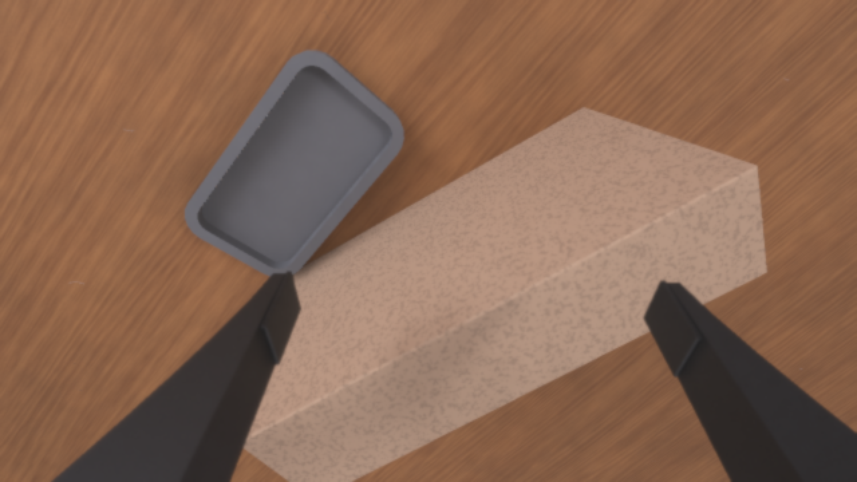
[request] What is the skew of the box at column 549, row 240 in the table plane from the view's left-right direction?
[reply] ~28 degrees
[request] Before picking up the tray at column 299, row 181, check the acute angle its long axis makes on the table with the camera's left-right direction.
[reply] ~48 degrees
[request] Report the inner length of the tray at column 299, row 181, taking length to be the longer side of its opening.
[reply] ~11.1 centimetres
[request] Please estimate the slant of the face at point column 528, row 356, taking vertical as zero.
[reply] ~90 degrees
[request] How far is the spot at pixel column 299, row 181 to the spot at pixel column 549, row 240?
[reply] ~14.4 centimetres
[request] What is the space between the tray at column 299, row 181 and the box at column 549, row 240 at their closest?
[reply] ~0.4 centimetres
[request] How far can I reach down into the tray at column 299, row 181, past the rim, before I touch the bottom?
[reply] ~0.8 centimetres
